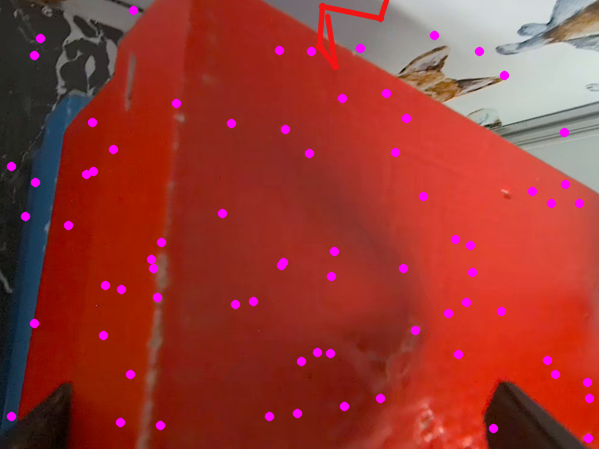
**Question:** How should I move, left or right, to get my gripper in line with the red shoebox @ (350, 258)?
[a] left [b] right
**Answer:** [b] right

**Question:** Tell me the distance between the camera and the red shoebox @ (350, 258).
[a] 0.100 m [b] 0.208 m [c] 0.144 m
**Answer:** [a] 0.100 m

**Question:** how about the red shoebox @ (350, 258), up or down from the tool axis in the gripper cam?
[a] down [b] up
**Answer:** [b] up

